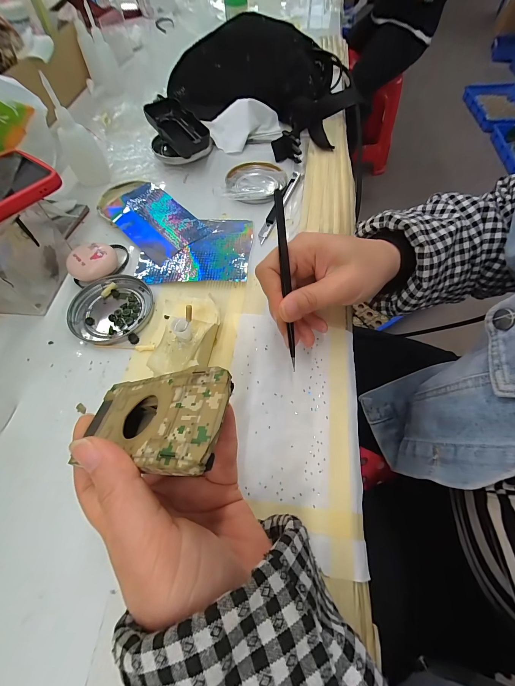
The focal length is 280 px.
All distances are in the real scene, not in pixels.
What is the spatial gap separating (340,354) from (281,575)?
0.582ft

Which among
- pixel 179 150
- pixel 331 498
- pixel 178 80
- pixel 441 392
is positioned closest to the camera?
pixel 331 498

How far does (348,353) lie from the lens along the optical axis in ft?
0.830

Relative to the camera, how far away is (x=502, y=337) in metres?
0.213

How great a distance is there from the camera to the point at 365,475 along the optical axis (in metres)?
0.481

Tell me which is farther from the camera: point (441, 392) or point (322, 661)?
point (441, 392)

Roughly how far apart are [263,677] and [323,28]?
1219 mm

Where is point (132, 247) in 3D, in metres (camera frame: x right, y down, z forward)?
(-0.143, -0.110, 0.319)

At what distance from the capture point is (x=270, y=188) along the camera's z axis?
36.3cm

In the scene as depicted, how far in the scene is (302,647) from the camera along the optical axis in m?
0.095

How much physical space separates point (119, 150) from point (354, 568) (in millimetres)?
573

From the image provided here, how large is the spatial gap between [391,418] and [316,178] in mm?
338

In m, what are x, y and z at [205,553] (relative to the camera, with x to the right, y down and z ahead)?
(-0.021, 0.084, 0.111)

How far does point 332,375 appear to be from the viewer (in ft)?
0.790

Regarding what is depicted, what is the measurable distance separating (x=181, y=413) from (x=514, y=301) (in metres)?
0.248

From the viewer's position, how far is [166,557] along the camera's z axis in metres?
0.105

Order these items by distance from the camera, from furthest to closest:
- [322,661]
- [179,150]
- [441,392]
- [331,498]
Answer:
[179,150]
[441,392]
[331,498]
[322,661]

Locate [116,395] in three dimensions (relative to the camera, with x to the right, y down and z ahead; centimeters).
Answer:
(-8.5, 3.2, 16.9)

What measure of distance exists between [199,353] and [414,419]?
9.35 inches

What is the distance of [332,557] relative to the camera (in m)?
0.178

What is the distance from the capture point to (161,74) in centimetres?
81.8

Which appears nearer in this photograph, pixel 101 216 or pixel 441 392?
pixel 441 392

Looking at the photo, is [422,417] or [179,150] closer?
[422,417]
